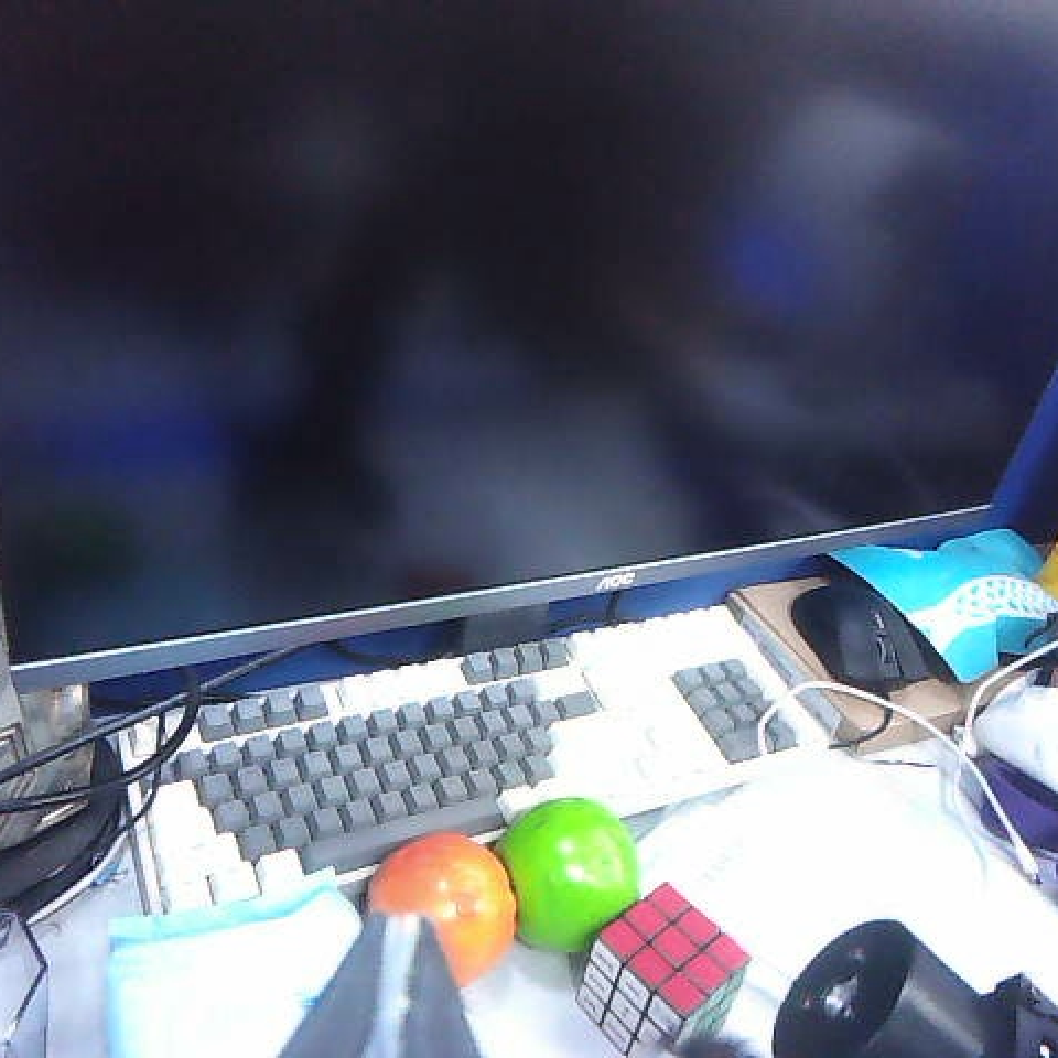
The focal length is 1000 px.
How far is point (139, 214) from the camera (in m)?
0.338
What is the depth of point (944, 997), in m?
0.297
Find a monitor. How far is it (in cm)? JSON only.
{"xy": [386, 314], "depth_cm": 40.0}
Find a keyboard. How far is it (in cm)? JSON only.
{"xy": [289, 783], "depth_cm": 56.7}
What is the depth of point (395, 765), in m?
0.588
